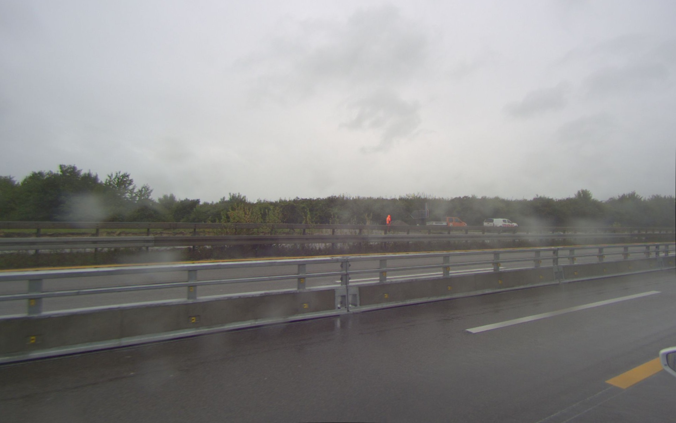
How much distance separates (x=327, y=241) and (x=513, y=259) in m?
8.56

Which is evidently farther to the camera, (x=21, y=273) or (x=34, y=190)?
(x=34, y=190)

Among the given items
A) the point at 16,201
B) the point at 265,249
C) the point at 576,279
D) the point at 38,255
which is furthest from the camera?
the point at 16,201

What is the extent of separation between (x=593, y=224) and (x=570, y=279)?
6.63 ft

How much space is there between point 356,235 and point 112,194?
45.1 metres

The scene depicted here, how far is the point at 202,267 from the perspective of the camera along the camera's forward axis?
8.92 meters

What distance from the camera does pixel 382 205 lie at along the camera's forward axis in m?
58.2

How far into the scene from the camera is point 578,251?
9.26 metres

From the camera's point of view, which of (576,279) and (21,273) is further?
(576,279)

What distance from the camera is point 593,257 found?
9.16 metres

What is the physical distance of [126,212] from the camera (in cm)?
4507

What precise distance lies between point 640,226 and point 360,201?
49.3 meters

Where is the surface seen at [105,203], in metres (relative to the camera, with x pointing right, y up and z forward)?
(-30.58, 1.31, 45.04)

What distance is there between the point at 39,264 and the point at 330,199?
176 feet

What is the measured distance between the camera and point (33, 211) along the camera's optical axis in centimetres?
4455

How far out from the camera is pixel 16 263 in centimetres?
900

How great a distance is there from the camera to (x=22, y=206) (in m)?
47.2

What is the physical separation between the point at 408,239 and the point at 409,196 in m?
46.0

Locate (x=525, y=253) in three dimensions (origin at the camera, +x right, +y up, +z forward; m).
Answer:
(4.08, -0.83, 7.64)

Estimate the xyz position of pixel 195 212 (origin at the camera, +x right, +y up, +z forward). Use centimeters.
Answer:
(-2783, 29, 6669)

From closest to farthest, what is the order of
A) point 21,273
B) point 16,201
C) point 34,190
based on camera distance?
point 21,273 < point 34,190 < point 16,201

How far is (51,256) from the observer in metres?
9.61

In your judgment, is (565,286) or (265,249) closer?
(565,286)
